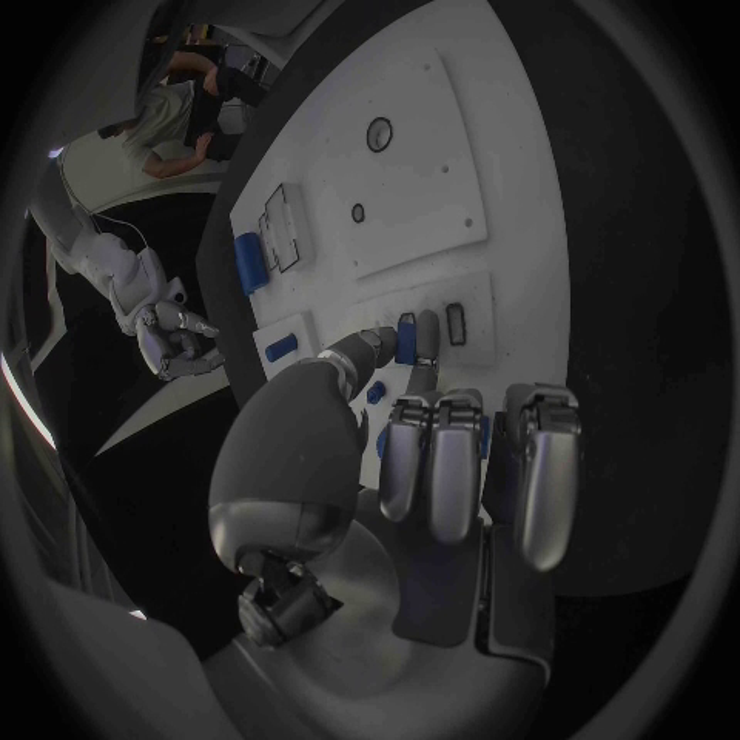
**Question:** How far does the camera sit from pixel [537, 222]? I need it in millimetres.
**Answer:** 90mm

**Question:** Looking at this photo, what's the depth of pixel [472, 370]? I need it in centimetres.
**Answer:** 14.8cm

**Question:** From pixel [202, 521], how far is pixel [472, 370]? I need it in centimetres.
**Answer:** 164.8cm

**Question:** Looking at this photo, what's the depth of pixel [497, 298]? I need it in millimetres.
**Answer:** 121mm

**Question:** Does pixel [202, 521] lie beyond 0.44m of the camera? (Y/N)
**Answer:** Y

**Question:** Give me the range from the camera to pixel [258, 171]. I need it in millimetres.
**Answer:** 196mm

